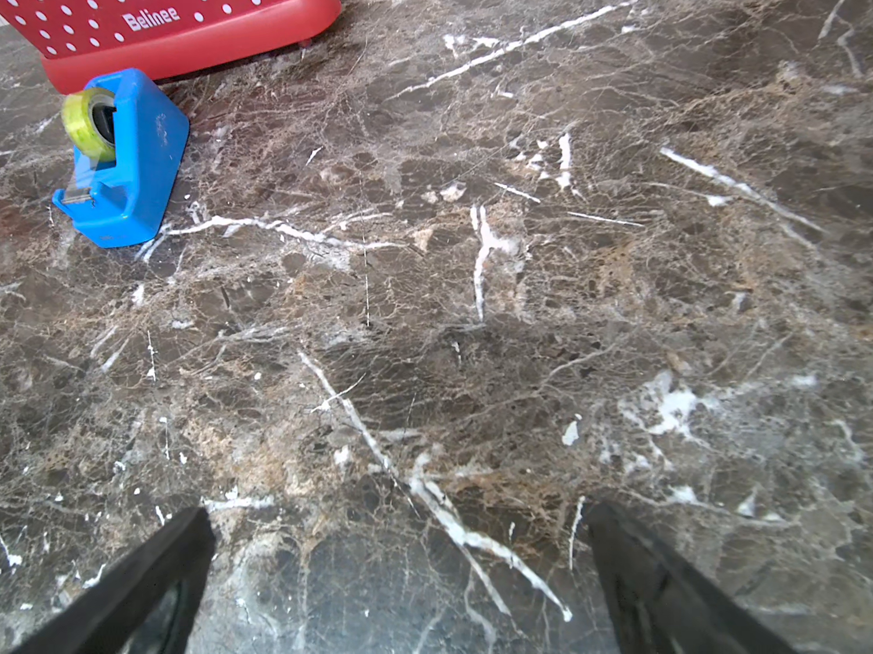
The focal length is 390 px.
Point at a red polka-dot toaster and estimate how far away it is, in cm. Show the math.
Pixel: (158, 5)
Edge pixels: (11, 25), (331, 25)
Span in the image = 331 - 11 = 320 px
Real span ≈ 25.5 cm
Depth = focal length · real span / span in the image = 390 · 25.5 / 320 = 31.1 cm
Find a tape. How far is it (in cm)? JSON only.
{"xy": [128, 156], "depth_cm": 27.3}
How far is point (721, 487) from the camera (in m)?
0.17
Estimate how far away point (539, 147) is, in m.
0.25
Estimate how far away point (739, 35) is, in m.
0.25
